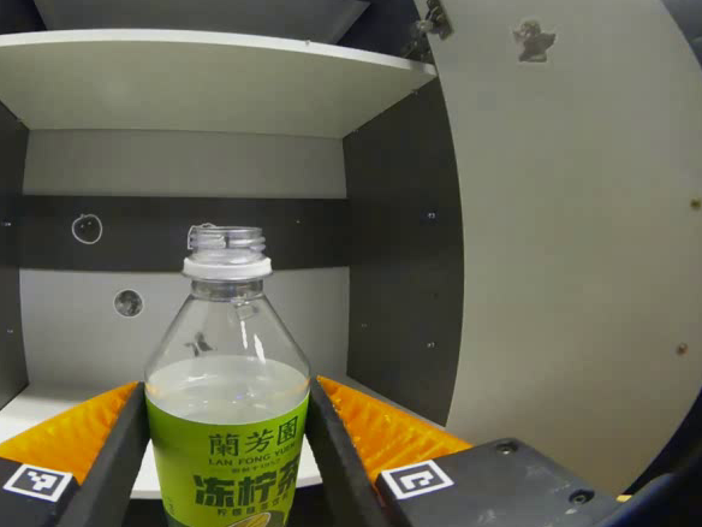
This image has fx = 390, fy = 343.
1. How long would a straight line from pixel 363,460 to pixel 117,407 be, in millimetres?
87
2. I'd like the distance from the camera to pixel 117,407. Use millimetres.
112
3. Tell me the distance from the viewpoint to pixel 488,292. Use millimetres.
341
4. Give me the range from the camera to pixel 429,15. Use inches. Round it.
13
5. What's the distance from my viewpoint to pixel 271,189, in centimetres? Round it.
56
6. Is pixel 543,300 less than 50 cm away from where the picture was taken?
Yep
